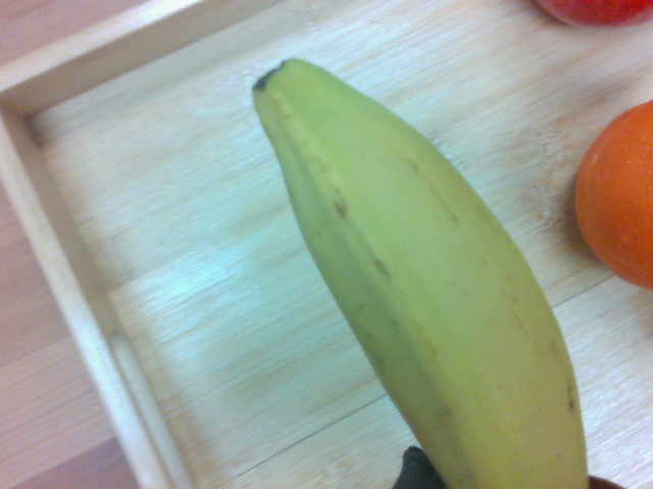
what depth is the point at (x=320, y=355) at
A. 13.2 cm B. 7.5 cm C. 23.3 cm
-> C
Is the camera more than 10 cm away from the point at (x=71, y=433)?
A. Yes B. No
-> A
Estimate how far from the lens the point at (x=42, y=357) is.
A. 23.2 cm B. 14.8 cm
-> A
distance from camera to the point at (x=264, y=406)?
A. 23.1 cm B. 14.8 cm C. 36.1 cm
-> A
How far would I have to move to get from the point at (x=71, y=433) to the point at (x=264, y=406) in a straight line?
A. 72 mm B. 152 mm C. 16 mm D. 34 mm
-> A
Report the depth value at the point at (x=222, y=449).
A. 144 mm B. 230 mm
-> B
